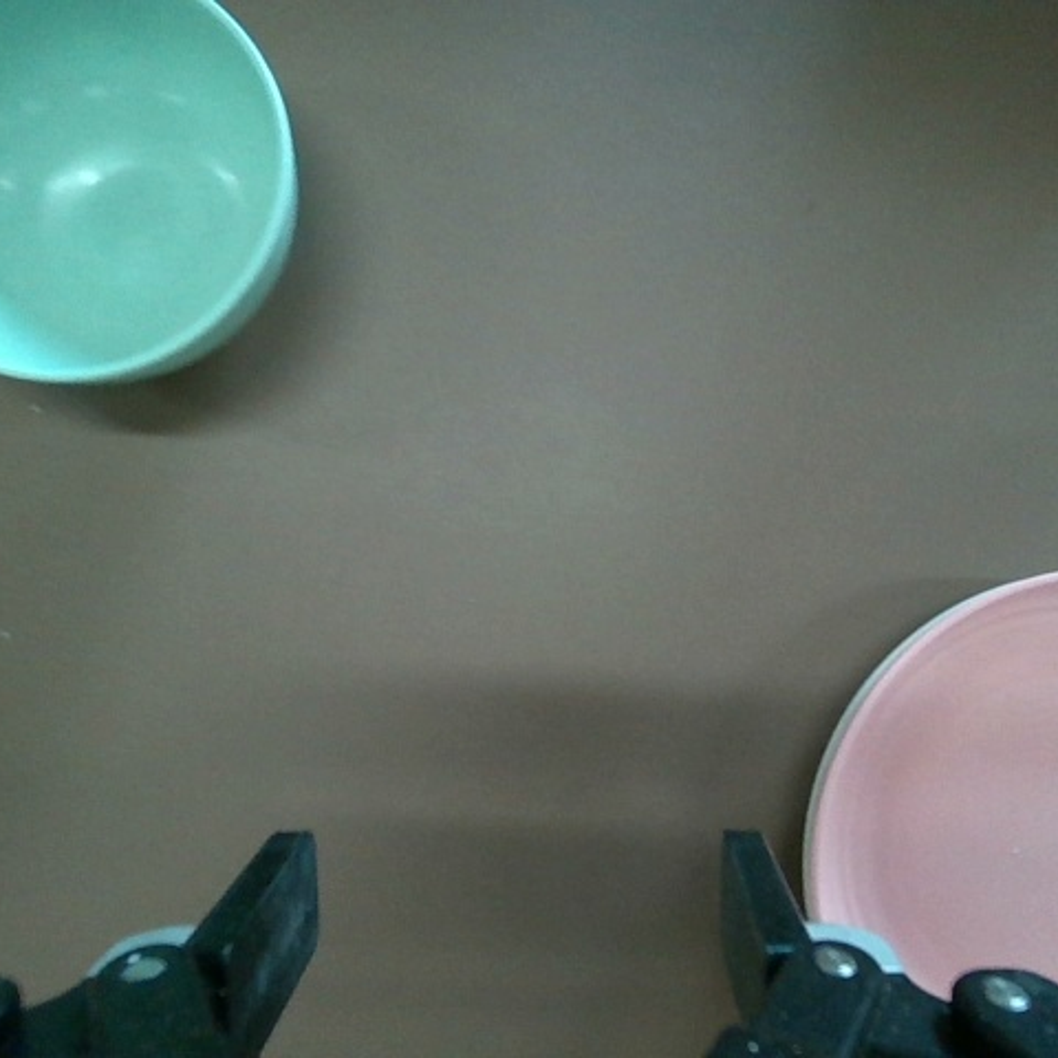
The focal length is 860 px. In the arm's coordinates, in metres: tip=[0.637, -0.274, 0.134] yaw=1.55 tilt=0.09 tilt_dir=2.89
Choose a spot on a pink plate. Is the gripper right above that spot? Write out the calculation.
Pink plate: at (1041, 794)
Where the gripper would land: (535, 712)
Offset right in the picture ≈ 0.184 m
Offset up in the picture ≈ -0.034 m
Picture right, in the arm's axes = (cos(yaw), sin(yaw)) = (cos(1.55), sin(1.55)) = (0.021, 1.000)
Picture up, in the arm's axes = (-sin(yaw), cos(yaw)) = (-1.000, 0.021)
Move = offset right × picture right + offset up × picture up = 0.184 × (0.021, 1.000) + (-0.034) × (-1.000, 0.021) = (0.038, 0.183) m
New position = tip + move = (0.637, -0.274) + (0.038, 0.183) = (0.675, -0.091) m
Length of the move = √(0.038² + 0.183²) = 0.187 m
Lined up (within 0.02 m)? 0.187 ≥ 0.02, so no
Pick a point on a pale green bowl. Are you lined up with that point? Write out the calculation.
Pale green bowl: at (76, 164)
Where the gripper would land: (535, 712)
Offset right in the picture ≈ -0.156 m
Offset up in the picture ≈ 0.196 m
Picture right, in the arm's axes = (cos(yaw), sin(yaw)) = (cos(1.55), sin(1.55)) = (0.021, 1.000)
Picture up, in the arm's axes = (-sin(yaw), cos(yaw)) = (-1.000, 0.021)
Move = offset right × picture right + offset up × picture up = -0.156 × (0.021, 1.000) + 0.196 × (-1.000, 0.021) = (-0.199, -0.152) m
New position = tip + move = (0.637, -0.274) + (-0.199, -0.152) = (0.438, -0.426) m
Length of the move = √((-0.199)² + (-0.152)²) = 0.250 m
Lined up (within 0.02 m)? 0.250 ≥ 0.02, so no
